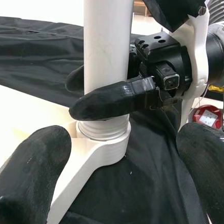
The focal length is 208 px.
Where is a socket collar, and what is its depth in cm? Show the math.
Pixel: (102, 134)
Endpoints: (78, 132), (128, 126)
Size in pixels = √((128 - 78)² + (132 - 126)²) = 50 px
Physical size ≈ 4.9 cm
Depth = focal length × physical size / size in pixels = 208 × 4.9 / 50 = 20.4 cm
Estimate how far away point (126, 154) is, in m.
0.222
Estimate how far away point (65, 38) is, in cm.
45.7
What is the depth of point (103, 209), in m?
0.171
